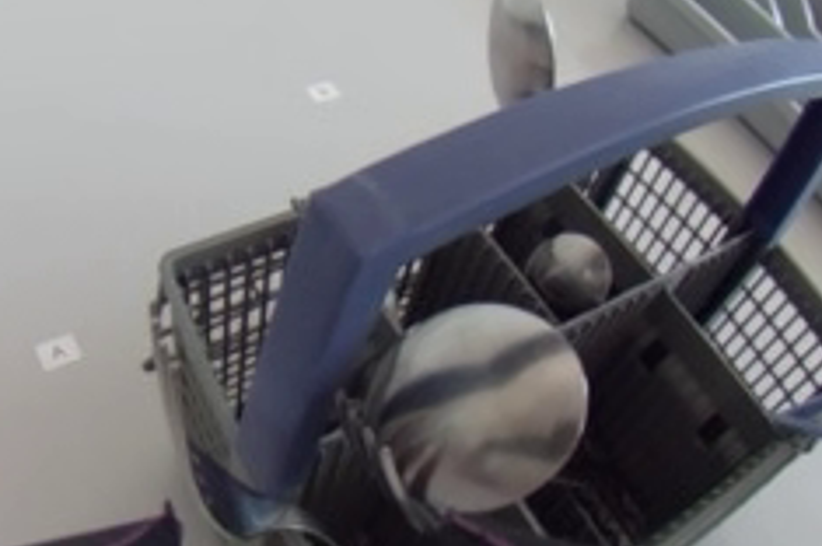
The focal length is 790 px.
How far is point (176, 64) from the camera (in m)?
0.47
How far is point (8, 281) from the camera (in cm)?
36.5
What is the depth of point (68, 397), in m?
0.33
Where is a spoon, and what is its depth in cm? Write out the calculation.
Position in the image: (484, 404)
Edges: (377, 436), (585, 377)
Size in the image = sqrt((585 - 377)**2 + (436 - 377)**2) = 216 px
Actual size ~ 4.6 cm
Distance from the camera = focal length * actual size / size in the image = 790 * 4.6 / 216 = 16.8 cm
